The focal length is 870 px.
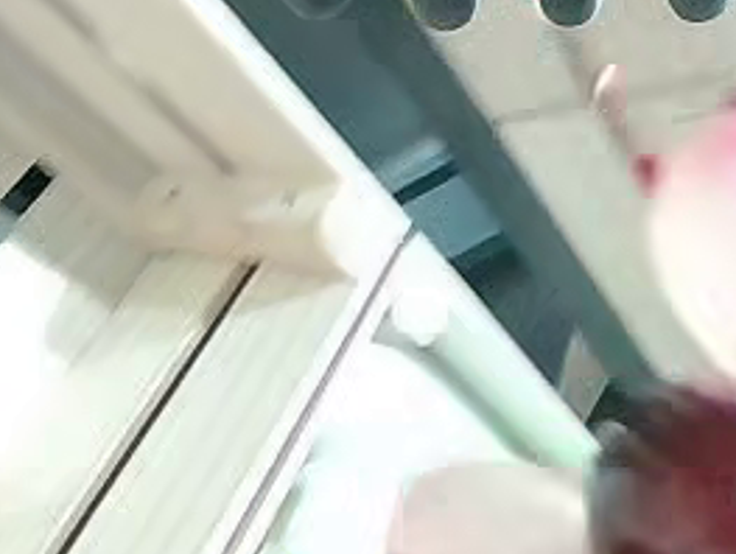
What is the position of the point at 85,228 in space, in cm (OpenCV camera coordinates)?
(-12.7, -2.4, 43.0)

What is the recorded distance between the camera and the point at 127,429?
0.378 m

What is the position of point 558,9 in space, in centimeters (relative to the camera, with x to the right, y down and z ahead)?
(3.4, -4.9, 15.3)

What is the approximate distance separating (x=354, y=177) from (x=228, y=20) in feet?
0.257

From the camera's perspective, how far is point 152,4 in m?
0.339

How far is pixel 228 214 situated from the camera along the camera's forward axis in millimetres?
410

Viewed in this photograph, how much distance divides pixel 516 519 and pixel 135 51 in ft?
1.073

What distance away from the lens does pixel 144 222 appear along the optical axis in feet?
1.430

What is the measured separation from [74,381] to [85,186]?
88mm

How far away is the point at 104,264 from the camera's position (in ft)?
1.427

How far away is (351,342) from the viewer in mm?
353

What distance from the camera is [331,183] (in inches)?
14.45

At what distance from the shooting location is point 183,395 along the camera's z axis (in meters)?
0.372

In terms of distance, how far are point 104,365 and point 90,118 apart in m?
0.111

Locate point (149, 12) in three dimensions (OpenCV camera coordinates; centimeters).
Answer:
(-8.2, -10.1, 34.6)

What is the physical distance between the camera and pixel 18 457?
404 millimetres
